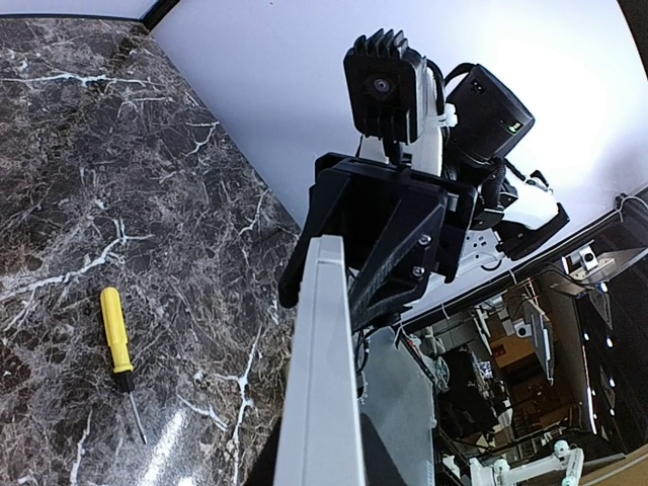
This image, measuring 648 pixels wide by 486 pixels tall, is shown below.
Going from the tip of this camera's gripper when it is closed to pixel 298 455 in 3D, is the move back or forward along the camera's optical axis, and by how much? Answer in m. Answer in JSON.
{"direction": "back", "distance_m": 0.040}

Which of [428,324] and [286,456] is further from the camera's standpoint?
[428,324]

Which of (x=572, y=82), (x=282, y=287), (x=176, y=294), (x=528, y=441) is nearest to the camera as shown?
(x=282, y=287)

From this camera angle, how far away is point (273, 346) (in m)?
0.478

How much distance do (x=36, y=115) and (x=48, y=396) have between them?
0.302 m

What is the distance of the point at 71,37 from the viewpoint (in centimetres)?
37.5

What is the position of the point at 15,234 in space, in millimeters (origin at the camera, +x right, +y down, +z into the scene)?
(-268, -9, 230)

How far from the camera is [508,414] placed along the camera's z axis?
386.7cm

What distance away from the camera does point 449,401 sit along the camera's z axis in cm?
319.6

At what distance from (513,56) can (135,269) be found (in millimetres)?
766

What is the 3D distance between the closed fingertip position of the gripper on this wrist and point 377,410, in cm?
61.5

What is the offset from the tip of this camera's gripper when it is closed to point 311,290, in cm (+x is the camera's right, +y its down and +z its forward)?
(-0.4, -3.9, 1.8)

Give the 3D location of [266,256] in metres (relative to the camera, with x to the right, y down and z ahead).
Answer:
(-0.082, 0.021, 0.579)

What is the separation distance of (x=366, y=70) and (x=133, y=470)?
1.100 ft

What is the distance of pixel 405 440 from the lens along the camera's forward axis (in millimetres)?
660

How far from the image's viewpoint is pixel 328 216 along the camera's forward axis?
0.178 m

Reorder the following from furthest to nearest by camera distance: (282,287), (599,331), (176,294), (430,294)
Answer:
(599,331) → (430,294) → (176,294) → (282,287)

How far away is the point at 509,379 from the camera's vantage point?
13.237 feet

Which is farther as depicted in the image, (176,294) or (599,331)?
(599,331)

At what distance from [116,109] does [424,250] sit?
459 millimetres

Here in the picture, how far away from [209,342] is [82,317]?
0.513 feet

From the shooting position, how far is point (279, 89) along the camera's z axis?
0.681m

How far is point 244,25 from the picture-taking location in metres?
0.631

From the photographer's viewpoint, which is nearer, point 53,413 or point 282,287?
point 282,287

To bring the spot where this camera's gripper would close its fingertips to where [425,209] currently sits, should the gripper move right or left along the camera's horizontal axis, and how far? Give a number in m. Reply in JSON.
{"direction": "right", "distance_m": 0.052}

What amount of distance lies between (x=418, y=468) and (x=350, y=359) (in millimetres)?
773

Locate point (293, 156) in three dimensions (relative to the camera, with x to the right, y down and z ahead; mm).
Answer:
(-49, -192, 741)
